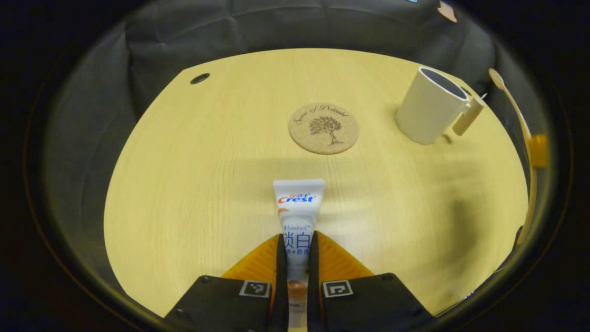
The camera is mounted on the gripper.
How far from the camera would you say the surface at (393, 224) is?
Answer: The camera is 14.8 centimetres from the surface at (393, 224).
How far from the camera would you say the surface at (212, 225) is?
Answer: The camera is 15.4 centimetres from the surface at (212, 225).
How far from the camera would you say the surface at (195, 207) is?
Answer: The camera is 16.4 centimetres from the surface at (195, 207).
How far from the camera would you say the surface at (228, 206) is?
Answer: The camera is 16.4 centimetres from the surface at (228, 206).
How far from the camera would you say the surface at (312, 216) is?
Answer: The camera is 12.4 centimetres from the surface at (312, 216).
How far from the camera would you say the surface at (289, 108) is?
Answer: The camera is 23.1 centimetres from the surface at (289, 108).
